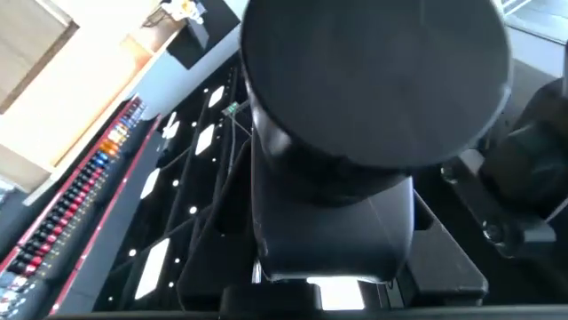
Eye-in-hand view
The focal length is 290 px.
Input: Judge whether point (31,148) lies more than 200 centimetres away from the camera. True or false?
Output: false
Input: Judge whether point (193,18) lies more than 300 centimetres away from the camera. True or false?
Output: false
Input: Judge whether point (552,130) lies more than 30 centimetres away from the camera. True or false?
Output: false
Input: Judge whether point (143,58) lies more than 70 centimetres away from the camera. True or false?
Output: true
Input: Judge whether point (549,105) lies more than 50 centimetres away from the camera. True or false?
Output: false
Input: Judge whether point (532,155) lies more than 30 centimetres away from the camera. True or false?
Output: false
